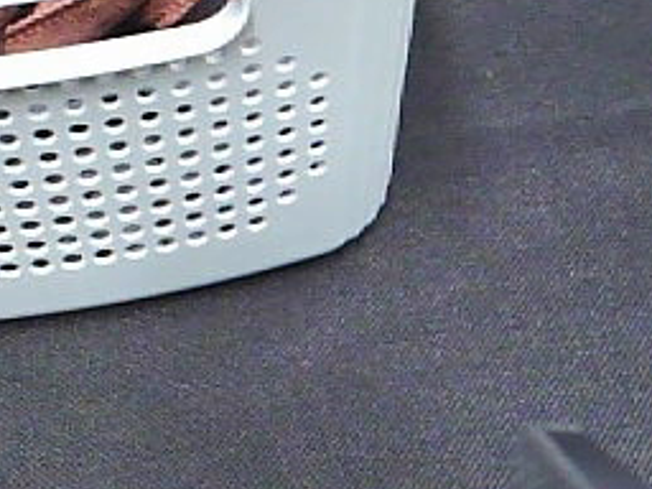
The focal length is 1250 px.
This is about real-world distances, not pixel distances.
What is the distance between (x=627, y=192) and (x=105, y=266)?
0.193m

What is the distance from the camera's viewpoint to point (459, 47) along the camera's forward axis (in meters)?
0.515

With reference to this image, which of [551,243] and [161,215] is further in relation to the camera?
[551,243]

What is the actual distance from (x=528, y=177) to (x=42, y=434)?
0.655 ft

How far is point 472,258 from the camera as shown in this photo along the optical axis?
0.448m

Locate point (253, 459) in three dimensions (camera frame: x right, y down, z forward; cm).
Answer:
(-2.3, 6.7, 39.6)

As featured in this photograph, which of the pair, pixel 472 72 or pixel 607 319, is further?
pixel 472 72

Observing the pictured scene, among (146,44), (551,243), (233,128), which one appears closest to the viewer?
(146,44)

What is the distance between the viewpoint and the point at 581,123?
48.9cm

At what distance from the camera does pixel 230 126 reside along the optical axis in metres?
0.368

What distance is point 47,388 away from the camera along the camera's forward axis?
41.1 cm

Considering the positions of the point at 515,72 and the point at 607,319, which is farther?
the point at 515,72

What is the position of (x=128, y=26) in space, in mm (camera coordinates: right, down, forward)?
(-60, -66, 376)

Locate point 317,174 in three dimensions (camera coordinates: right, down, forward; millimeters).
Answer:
(-3, -22, 402)

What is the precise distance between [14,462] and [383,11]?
18.1 centimetres

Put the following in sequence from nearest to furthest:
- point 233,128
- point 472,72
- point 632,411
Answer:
point 233,128
point 632,411
point 472,72

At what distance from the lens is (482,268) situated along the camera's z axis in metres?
0.445

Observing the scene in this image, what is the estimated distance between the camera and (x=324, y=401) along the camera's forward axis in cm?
41.1

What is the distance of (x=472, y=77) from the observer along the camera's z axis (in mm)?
503

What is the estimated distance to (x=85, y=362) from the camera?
417 millimetres

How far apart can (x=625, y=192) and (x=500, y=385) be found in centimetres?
9.8

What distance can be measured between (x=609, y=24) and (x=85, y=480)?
285 mm

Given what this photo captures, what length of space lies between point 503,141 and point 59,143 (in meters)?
0.192
